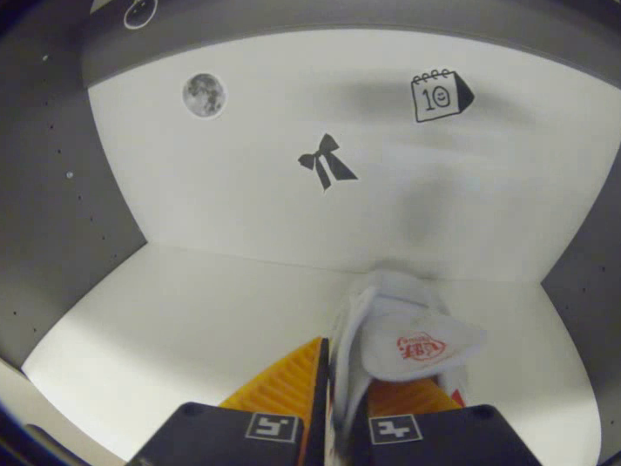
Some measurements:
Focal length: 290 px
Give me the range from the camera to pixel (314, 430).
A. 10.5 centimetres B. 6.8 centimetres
B
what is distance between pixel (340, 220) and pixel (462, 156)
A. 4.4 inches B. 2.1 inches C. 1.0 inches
A
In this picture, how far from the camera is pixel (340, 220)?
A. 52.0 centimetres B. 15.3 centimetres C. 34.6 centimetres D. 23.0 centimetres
D
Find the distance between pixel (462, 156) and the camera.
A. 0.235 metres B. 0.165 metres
B
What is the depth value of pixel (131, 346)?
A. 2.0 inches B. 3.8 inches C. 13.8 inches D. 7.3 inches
D
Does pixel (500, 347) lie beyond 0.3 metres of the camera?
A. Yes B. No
B
